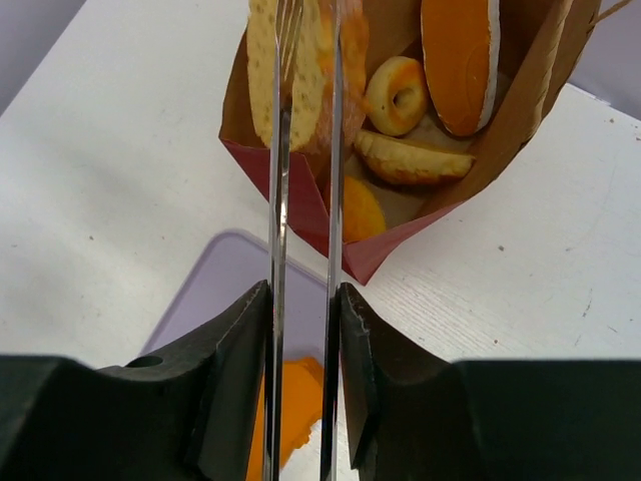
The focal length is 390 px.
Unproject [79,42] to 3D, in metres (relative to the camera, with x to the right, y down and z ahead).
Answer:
(-0.369, -0.311, 0.593)

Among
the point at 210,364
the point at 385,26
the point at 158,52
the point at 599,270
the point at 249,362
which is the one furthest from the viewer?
the point at 158,52

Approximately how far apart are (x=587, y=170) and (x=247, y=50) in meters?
0.424

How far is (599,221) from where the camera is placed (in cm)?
44.7

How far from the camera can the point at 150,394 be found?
47mm

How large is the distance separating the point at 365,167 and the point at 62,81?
482 mm

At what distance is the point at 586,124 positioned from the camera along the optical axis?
1.529 ft

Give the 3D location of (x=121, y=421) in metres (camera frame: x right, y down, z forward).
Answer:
(-0.024, 0.021, 0.047)

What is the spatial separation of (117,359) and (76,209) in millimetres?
216

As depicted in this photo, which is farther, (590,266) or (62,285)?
(62,285)

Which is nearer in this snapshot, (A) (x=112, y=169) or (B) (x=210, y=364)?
(B) (x=210, y=364)

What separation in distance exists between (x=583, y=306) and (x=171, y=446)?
49.2 cm

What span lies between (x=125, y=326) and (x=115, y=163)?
8.89 inches

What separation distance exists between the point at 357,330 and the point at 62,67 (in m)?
0.699

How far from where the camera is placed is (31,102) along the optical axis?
58.7cm

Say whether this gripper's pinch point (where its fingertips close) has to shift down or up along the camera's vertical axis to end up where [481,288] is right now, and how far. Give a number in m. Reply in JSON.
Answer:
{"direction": "down", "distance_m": 0.032}

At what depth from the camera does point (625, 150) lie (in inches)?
17.93

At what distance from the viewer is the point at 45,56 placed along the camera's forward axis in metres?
0.602

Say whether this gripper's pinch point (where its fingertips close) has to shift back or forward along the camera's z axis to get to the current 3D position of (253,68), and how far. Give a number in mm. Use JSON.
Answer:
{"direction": "forward", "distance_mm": 84}

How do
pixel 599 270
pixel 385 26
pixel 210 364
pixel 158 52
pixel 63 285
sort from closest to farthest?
pixel 210 364
pixel 385 26
pixel 599 270
pixel 63 285
pixel 158 52

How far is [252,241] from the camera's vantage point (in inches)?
19.32

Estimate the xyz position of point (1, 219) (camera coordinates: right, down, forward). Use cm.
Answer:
(-46.1, -3.8, 55.9)

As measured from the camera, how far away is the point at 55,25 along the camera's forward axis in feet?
2.064

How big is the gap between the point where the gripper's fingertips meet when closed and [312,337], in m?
0.331

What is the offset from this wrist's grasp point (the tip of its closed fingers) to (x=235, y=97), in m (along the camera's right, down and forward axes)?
(-0.048, -0.112, 0.102)

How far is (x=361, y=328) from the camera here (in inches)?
3.84
